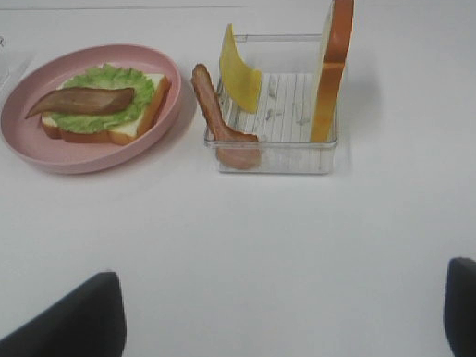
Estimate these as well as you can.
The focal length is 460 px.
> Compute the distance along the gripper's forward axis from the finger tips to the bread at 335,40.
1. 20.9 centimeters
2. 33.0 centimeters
2. 33.0 centimeters
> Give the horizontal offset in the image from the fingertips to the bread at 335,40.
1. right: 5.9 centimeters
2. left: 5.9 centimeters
1. right: 5.9 centimeters
